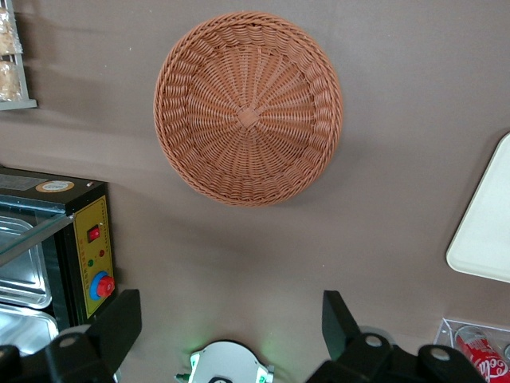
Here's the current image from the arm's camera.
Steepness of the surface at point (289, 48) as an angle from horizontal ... 60 degrees
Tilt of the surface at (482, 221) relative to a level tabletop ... 0 degrees
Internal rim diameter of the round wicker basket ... 27 cm
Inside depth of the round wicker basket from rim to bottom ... 4 cm
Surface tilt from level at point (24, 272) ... 7 degrees
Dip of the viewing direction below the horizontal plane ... 68 degrees
